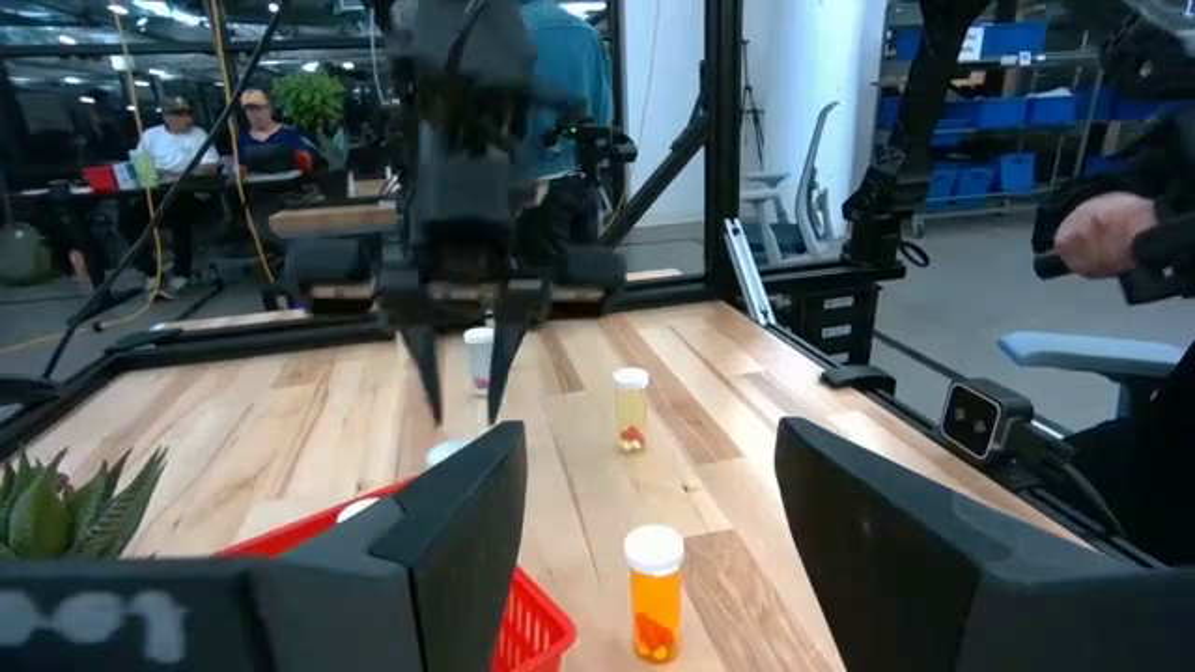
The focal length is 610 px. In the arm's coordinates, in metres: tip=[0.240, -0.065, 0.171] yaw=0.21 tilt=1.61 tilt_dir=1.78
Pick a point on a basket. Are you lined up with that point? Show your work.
Basket: pixel (546, 644)
Where the gripper would land if lowered straight down: below the picture
Error right in the picture ~ -0.037 m
Error up in the picture ~ 0.093 m
Picture right, in the arm's axes = (cos(yaw), sin(yaw)) = (cos(0.21), sin(0.21)) = (0.978, 0.208)
Picture up, in the arm's axes = (-sin(yaw), cos(yaw)) = (-0.208, 0.978)
Move = error right * picture right + error up * picture up = -0.037 * (0.978, 0.208) + 0.093 * (-0.208, 0.978) = (-0.056, 0.083) m
Target = tip + move = (0.240, -0.065) + (-0.056, 0.083) = (0.184, 0.018) m
Distance to move = sqrt((-0.056)**2 + 0.083**2) = 0.100 m
Lined up (within 0.02 m)? 0.100 >= 0.02, so no
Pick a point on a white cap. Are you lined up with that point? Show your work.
White cap: pixel (654, 547)
Where the gripper would land if lowered straight down: below the picture
Error right in the picture ~ 0.009 m
Error up in the picture ~ 0.132 m
Picture right, in the arm's axes = (cos(yaw), sin(yaw)) = (cos(0.21), sin(0.21)) = (0.978, 0.208)
Picture up, in the arm's axes = (-sin(yaw), cos(yaw)) = (-0.208, 0.978)
Move = error right * picture right + error up * picture up = 0.009 * (0.978, 0.208) + 0.132 * (-0.208, 0.978) = (-0.019, 0.131) m
Target = tip + move = (0.240, -0.065) + (-0.019, 0.131) = (0.221, 0.066) m
Distance to move = sqrt((-0.019)**2 + 0.131**2) = 0.132 m
Lined up (within 0.02 m)? 0.132 >= 0.02, so no
